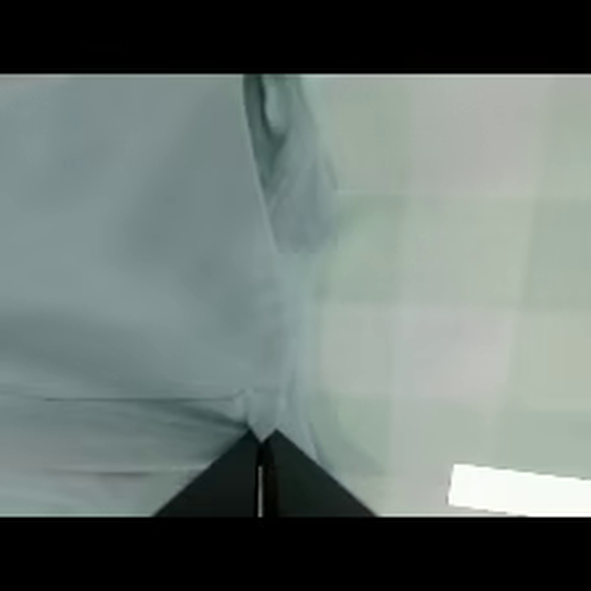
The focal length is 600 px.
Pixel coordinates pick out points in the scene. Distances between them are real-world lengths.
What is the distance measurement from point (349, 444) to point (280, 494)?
104 mm

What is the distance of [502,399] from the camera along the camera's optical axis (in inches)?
8.88

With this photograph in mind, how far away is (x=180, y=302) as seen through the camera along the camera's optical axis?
9.09 inches

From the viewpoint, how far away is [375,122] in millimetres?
190

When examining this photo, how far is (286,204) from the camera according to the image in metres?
0.21

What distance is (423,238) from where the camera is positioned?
0.20 m

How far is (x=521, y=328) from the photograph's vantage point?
0.21m

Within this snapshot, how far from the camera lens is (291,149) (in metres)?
0.20

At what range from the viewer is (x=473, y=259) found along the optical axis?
0.20 m

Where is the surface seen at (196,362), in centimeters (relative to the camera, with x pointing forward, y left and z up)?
(24.1, 2.4, -1.3)

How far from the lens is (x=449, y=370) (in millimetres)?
224

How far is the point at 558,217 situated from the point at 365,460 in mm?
118

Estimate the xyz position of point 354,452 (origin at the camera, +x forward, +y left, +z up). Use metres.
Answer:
(0.249, -0.040, -0.050)

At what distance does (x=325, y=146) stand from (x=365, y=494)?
0.14 meters

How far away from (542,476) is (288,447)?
0.12 meters

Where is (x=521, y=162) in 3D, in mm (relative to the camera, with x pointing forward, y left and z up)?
(188, -82, 52)

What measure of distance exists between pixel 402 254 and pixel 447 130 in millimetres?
42

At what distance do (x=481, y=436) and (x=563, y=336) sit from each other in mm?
50
